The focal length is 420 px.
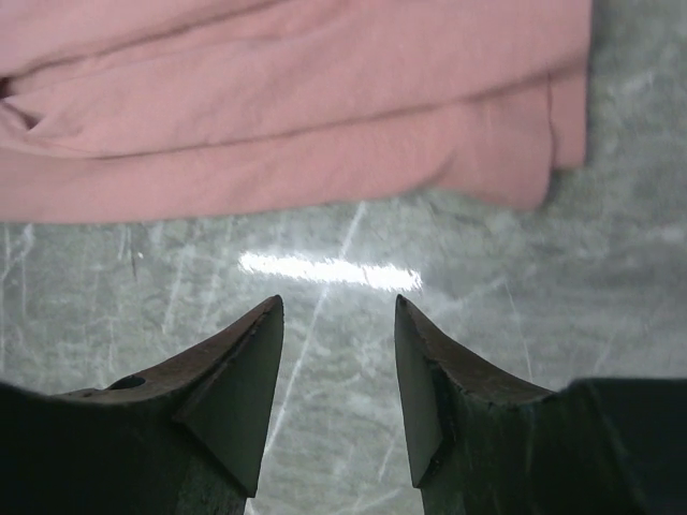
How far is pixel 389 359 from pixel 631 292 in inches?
5.05

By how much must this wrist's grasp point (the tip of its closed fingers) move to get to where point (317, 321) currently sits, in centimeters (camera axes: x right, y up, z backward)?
(-1.6, -2.2, -11.0)

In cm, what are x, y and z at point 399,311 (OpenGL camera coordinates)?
(1.5, -1.7, -13.1)

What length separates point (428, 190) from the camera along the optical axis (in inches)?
8.49

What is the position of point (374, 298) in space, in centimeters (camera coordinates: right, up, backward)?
(1.3, -2.5, -24.1)

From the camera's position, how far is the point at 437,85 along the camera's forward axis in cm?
18.2

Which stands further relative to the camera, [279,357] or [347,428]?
[347,428]

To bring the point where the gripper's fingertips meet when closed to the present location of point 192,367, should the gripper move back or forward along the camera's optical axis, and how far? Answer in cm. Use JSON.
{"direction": "back", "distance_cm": 6.3}

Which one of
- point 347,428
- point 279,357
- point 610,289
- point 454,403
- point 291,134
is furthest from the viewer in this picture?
point 347,428

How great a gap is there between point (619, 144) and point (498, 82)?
6.1cm

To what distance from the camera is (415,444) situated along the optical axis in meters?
0.097

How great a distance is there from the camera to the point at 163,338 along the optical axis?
1.023 feet

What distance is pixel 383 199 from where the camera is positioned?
0.740 ft

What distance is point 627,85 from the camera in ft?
0.574

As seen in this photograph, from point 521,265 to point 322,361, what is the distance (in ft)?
0.433

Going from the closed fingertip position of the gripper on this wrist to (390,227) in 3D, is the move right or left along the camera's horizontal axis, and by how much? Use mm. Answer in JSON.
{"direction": "right", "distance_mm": 26}

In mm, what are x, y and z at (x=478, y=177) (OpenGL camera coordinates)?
(55, 34, -184)

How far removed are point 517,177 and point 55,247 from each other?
34.5 cm

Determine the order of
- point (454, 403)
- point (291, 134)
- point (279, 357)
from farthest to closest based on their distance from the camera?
point (291, 134) > point (279, 357) > point (454, 403)

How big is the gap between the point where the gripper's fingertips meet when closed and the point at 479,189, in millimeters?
87

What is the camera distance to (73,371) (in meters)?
0.364

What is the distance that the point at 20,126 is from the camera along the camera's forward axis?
279 millimetres

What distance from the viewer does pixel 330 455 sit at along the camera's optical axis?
28.1 cm

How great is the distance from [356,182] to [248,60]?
0.082 meters

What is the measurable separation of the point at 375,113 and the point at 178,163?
0.136m

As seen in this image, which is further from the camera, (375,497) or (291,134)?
(375,497)

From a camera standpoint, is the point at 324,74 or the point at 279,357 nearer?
the point at 279,357
